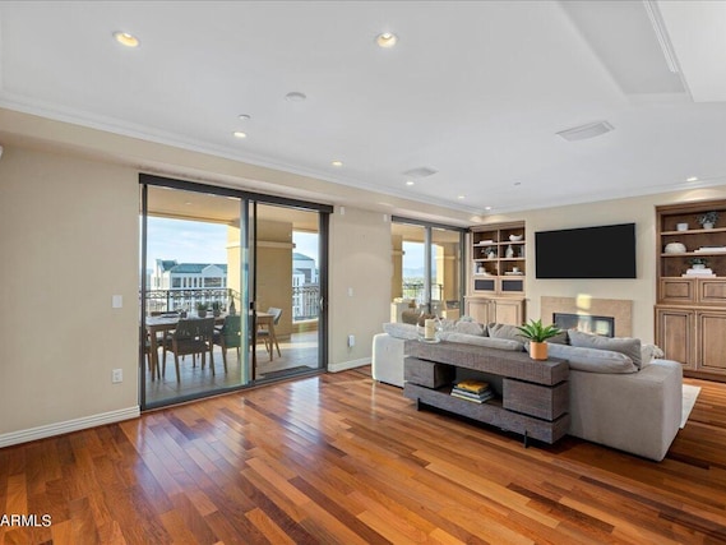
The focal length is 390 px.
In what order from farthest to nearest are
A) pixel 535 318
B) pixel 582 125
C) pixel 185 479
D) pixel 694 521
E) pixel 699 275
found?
pixel 535 318, pixel 699 275, pixel 582 125, pixel 185 479, pixel 694 521

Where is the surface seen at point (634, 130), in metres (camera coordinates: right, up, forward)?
(2.41, 1.26, 3.43)

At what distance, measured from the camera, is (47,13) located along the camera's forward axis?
197 centimetres

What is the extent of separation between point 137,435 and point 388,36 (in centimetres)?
363

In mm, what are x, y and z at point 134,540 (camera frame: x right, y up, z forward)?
(-1201, -1410, 2063)

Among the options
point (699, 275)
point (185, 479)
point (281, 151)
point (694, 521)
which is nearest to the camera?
point (694, 521)

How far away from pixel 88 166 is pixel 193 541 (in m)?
3.24

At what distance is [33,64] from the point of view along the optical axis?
2.45 meters

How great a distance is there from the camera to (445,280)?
25.5ft

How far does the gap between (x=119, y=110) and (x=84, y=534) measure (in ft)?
9.56

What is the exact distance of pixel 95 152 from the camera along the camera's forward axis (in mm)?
3351

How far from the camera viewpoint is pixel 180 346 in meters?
4.31

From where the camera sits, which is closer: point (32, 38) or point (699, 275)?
point (32, 38)

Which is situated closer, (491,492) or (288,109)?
(491,492)

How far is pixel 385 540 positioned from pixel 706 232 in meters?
6.23

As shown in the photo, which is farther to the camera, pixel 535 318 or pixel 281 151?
pixel 535 318

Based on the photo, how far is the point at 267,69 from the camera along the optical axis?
8.17 ft

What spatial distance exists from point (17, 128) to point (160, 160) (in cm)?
98

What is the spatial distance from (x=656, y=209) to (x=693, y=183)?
564 millimetres

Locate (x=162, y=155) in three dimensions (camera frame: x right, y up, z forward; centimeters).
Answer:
(-185, 108, 362)

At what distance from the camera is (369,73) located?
2.50m

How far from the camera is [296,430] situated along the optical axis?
3.46 meters

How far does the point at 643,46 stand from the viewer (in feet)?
7.24
